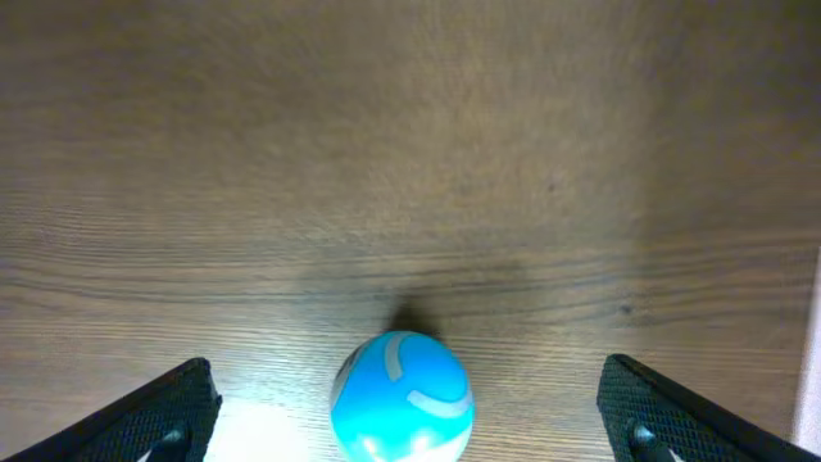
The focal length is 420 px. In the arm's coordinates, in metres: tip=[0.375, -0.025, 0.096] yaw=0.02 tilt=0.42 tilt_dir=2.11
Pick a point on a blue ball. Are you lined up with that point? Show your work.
Blue ball: at (400, 395)
Spot straight below the gripper: (458, 283)
Error right in the picture: about -0.015 m
Error up in the picture: about -0.032 m
Picture right, in the arm's axes = (cos(yaw), sin(yaw)) = (cos(0.02), sin(0.02)) = (1.000, 0.020)
Picture up, in the arm's axes = (-sin(yaw), cos(yaw)) = (-0.020, 1.000)
Move = error right * picture right + error up * picture up = -0.015 * (1.000, 0.020) + (-0.032) * (-0.020, 1.000) = (-0.014, -0.032) m
Target = tip + move = (0.375, -0.025) + (-0.014, -0.032) = (0.361, -0.057) m
Length of the move = sqrt((-0.014)^2 + (-0.032)^2) = 0.035 m
Lined up (within 0.02 m)? 0.035 >= 0.02, so no
